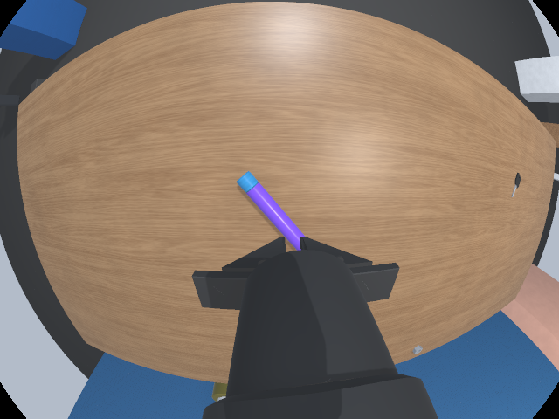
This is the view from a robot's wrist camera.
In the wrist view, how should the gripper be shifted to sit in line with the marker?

Left: 0.016m; up: 0.010m

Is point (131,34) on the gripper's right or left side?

Left

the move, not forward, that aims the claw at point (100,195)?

Left: 0.230m; up: 0.026m

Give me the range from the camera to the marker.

0.183m

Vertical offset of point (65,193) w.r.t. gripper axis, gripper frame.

Up: 0.033m

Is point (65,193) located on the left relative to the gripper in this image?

Yes

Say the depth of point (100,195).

0.184m

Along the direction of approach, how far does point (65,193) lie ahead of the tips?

0.049m

